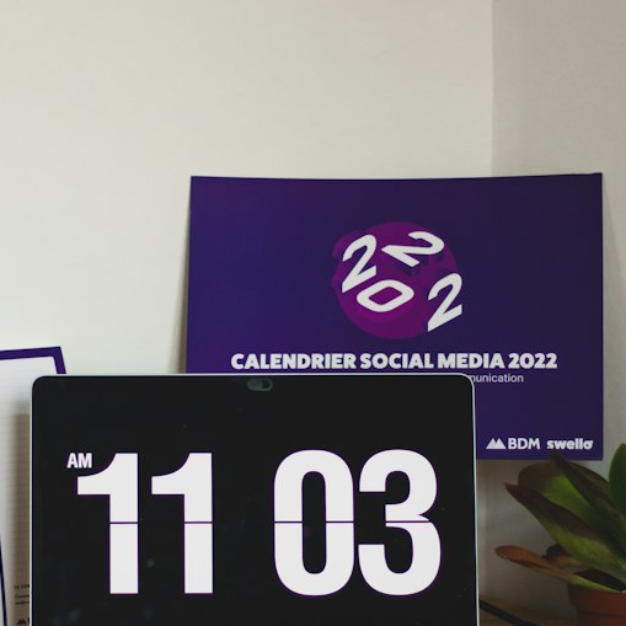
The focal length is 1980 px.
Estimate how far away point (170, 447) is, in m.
1.402
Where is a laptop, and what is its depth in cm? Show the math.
Position in the image: (252, 562)
Opposite edges: (31, 555), (474, 573)
Size in the image = sqrt((474 - 31)^2 + (573 - 555)^2) = 443 px
Physical size: about 31.0 cm
Distance = focal length * physical size / size in the image = 1980 * 31.0 / 443 = 138.6 cm
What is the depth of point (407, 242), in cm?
155.3
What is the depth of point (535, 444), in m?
1.537
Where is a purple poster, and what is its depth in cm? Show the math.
Position in the image: (411, 293)
Opposite edges: (193, 249), (599, 326)
Size in the image = sqrt((599 - 193)^2 + (326 - 249)^2) = 413 px
Physical size: about 32.3 cm
Distance = focal length * physical size / size in the image = 1980 * 32.3 / 413 = 154.9 cm
